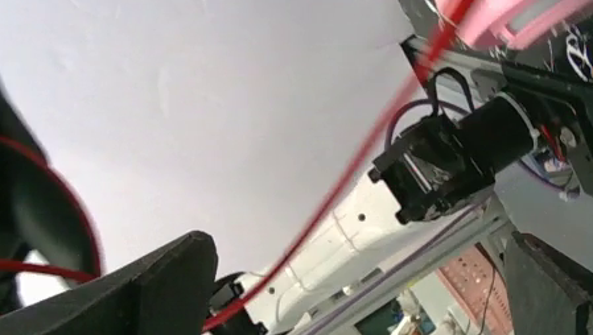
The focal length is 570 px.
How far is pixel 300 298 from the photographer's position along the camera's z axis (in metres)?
0.55

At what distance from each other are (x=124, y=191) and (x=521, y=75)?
54.3cm

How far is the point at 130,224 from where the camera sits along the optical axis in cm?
82.0

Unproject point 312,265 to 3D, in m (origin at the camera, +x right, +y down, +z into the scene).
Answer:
(0.017, 0.092, 0.539)

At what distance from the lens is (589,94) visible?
1.286 ft

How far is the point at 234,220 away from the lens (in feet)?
2.76

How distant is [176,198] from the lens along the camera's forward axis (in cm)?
81.9

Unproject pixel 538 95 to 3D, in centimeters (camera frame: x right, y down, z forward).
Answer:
(20.7, -6.2, 46.6)

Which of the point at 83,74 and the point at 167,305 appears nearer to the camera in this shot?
the point at 167,305

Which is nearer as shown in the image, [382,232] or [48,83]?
[382,232]

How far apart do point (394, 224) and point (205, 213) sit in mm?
394

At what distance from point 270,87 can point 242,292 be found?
31.8 centimetres

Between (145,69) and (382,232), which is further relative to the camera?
(145,69)

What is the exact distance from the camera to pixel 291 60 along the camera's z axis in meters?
0.79

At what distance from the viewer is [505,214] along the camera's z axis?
2.767 feet

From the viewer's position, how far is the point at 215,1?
75.4 cm

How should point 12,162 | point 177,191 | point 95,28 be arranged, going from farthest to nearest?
point 177,191 > point 95,28 > point 12,162

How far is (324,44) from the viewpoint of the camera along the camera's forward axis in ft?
2.59

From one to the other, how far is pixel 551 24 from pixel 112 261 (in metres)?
0.72

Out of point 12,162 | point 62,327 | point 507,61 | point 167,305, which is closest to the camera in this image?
point 62,327

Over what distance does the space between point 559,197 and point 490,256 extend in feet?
1.53

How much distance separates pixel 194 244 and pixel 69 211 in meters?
0.11

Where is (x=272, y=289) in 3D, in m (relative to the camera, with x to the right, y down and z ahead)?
(-0.021, 0.118, 0.560)
